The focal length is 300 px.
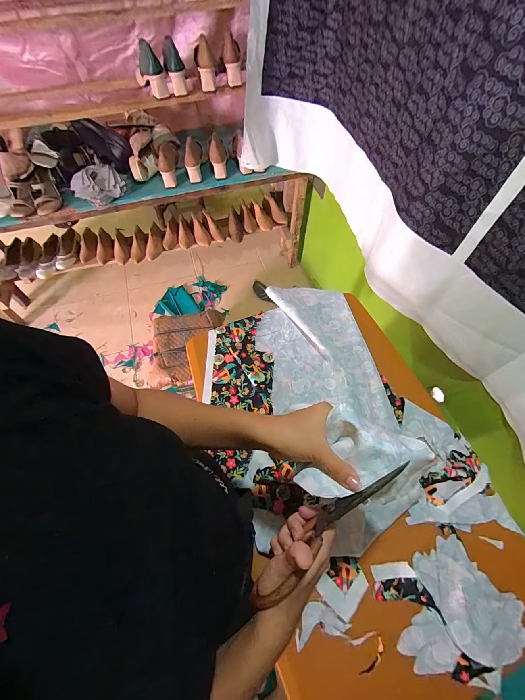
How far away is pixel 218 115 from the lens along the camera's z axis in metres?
1.388

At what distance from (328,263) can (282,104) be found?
2.680 feet

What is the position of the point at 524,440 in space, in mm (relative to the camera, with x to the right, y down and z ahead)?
(602, 207, 679)

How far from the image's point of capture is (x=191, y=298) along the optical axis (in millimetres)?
1732

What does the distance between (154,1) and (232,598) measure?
4.953ft

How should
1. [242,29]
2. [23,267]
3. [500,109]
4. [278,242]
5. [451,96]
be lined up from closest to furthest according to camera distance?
1. [500,109]
2. [451,96]
3. [242,29]
4. [23,267]
5. [278,242]

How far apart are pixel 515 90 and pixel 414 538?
760 millimetres

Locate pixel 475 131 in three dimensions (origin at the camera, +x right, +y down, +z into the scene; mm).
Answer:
(383, -393, 532)

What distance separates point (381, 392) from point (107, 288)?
1.767 m

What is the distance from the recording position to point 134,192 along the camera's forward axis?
1141 mm

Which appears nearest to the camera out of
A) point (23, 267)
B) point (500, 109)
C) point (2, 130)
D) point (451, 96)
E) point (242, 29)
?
point (500, 109)

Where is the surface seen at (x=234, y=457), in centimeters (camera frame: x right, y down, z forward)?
(-5.5, 20.8, 57.0)

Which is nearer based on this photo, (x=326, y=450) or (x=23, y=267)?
(x=326, y=450)

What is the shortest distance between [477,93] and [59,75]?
4.788ft

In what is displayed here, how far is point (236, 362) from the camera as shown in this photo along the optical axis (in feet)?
2.249

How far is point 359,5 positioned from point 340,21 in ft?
0.506

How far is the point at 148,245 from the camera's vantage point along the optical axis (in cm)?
152.2

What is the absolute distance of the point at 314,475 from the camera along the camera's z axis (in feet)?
1.027

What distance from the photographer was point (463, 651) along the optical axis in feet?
1.465

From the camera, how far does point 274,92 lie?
1072 millimetres

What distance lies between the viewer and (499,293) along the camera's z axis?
0.628m

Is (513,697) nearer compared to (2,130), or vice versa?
(513,697)

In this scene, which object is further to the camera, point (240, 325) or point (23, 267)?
point (23, 267)
